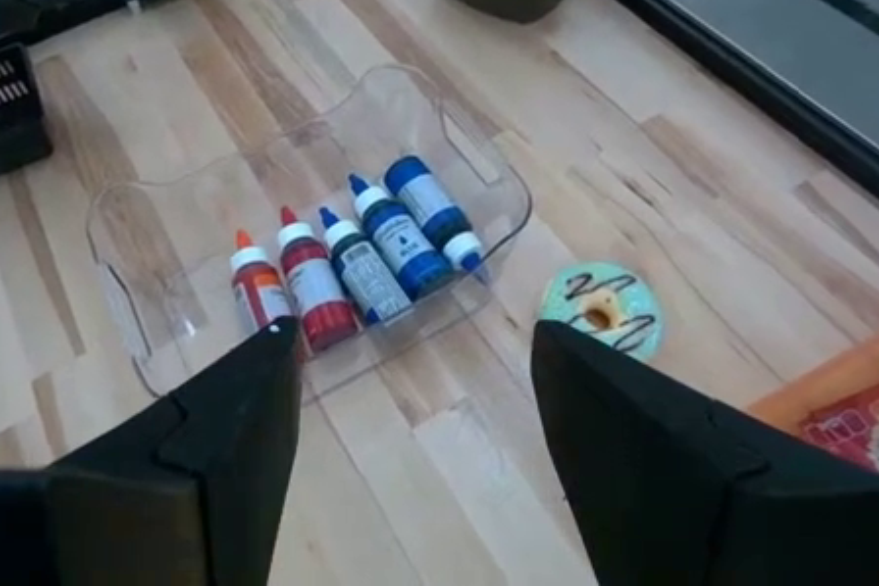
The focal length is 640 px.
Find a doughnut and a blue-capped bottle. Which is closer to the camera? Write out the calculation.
Doughnut: pixel (597, 298), depth ≈ 43.8 cm
Blue-capped bottle: pixel (413, 185), depth ≈ 49.3 cm
Compare the depths: 43.8 < 49.3
Closer: doughnut
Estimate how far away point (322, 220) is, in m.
0.493
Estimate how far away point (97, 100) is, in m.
0.624
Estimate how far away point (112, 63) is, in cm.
65.1
